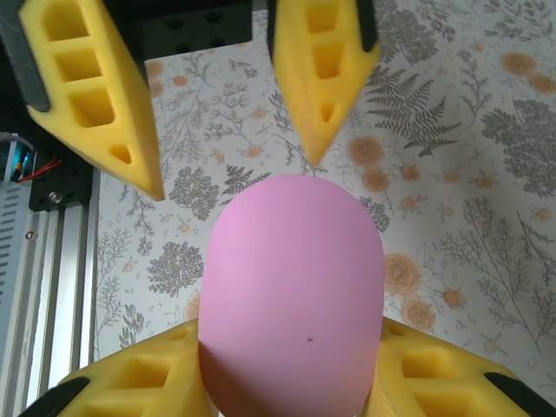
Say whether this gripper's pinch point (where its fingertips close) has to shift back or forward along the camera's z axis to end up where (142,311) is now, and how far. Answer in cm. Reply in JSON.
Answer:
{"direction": "forward", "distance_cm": 24.8}

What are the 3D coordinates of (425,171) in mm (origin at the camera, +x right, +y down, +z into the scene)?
(162, -41, 378)

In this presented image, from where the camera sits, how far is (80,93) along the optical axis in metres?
0.092

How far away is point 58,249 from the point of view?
1.252 ft

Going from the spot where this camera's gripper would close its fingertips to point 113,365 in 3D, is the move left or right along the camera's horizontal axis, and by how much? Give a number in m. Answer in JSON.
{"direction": "left", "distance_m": 0.035}

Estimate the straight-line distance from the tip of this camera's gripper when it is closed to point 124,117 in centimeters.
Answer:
7.6

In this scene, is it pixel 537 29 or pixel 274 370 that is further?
pixel 537 29

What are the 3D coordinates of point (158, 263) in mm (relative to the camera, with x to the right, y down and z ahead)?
(-131, 59, 362)

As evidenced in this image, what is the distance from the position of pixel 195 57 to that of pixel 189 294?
0.342m

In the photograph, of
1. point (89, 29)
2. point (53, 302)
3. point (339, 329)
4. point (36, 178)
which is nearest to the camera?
point (339, 329)

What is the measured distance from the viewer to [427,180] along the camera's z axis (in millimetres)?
373

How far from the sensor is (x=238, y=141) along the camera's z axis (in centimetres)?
42.0

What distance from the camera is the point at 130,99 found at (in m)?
0.099

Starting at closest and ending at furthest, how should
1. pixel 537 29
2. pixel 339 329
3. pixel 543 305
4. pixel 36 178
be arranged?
pixel 339 329
pixel 543 305
pixel 36 178
pixel 537 29

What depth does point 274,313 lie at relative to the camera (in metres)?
0.071

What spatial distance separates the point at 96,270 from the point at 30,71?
324 millimetres

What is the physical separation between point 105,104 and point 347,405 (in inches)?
3.93

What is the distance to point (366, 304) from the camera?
2.80 inches

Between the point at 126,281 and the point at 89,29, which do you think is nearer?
the point at 89,29

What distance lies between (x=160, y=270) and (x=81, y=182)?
0.511ft

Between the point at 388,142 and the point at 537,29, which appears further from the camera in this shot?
the point at 537,29

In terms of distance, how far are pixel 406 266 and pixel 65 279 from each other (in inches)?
14.16

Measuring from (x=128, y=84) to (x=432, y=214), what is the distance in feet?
1.086

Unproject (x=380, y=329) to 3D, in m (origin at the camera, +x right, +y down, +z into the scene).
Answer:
(0.021, 0.026, 0.071)

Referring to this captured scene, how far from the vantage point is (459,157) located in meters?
0.381

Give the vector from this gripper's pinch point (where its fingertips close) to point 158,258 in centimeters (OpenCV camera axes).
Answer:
(-13.3, 1.8, 27.1)

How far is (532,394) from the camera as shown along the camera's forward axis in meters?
0.056
